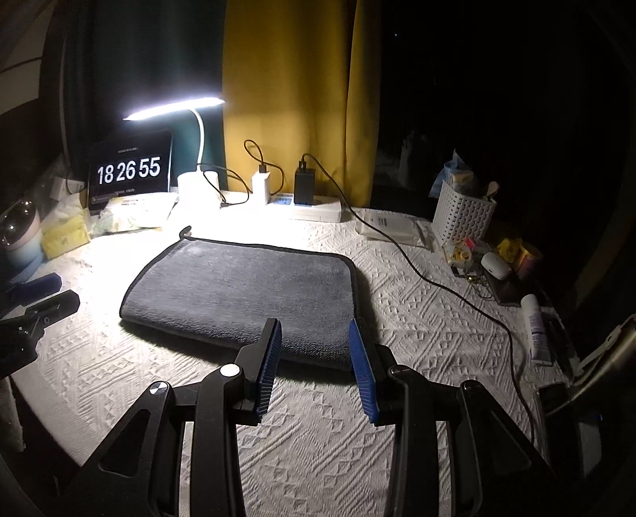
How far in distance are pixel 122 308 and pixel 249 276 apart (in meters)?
0.183

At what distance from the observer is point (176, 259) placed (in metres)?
0.339

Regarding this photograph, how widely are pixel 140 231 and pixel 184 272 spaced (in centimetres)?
19.0

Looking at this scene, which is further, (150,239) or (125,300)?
(150,239)

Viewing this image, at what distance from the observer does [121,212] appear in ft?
1.222

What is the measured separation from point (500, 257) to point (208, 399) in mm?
490

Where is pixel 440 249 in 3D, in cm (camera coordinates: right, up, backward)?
(24.5, 2.1, -43.4)

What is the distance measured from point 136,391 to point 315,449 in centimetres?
18.9

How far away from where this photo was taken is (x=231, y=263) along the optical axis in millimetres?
346

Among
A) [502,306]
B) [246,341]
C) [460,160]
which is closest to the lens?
[246,341]

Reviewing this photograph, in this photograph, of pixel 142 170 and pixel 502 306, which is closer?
pixel 502 306

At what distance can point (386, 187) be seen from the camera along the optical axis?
1.691ft

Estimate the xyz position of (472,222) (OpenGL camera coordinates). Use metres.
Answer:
(0.303, 0.072, -0.397)

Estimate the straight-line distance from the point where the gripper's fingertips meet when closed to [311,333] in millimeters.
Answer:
122

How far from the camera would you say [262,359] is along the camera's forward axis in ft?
0.248

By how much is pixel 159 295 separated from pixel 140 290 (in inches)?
1.23

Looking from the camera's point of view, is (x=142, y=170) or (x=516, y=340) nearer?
(x=516, y=340)

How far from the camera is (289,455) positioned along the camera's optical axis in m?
0.158

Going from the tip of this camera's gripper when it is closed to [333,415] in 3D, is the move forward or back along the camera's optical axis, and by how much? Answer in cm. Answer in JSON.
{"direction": "forward", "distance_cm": 6.4}

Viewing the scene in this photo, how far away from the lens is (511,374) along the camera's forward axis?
210mm

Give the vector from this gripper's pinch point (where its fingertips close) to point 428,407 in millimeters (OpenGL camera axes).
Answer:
(29, -3, 78)

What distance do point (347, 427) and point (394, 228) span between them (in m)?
0.351

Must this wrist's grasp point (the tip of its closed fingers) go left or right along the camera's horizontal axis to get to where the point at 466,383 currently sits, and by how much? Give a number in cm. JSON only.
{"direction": "right", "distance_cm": 4.6}

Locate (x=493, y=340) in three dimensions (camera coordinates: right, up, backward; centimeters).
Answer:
(24.7, -11.2, -25.8)

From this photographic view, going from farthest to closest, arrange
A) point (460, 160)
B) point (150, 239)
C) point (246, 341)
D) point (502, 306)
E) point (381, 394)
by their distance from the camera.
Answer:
1. point (460, 160)
2. point (150, 239)
3. point (502, 306)
4. point (246, 341)
5. point (381, 394)

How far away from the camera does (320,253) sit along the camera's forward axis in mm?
381

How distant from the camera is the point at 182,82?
14.54 inches
